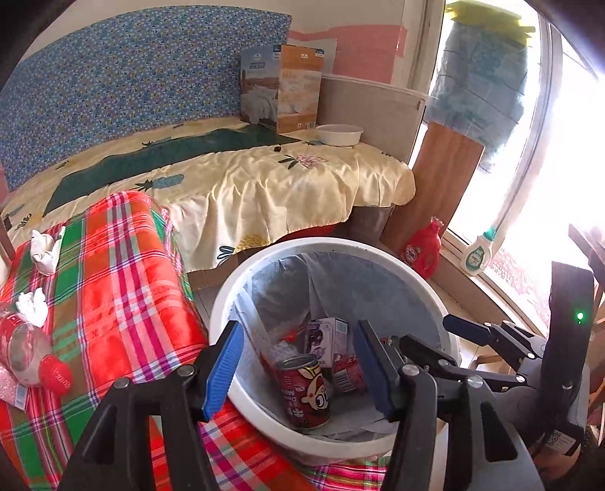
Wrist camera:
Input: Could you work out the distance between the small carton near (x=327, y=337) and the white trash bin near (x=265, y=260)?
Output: Estimated: 137 millimeters.
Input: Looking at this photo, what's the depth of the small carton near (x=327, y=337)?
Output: About 303 millimeters from the camera.
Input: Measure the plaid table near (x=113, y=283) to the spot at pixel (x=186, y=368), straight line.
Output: approx 196 millimeters
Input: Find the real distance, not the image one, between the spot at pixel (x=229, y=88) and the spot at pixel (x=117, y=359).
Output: Best guess: 1524 millimeters.
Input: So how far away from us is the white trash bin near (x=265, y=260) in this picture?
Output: About 253 millimeters.
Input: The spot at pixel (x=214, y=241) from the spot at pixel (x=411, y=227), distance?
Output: Approximately 905 millimeters.
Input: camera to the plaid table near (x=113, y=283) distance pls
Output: The camera is 190 millimeters from the plaid table near (x=113, y=283).
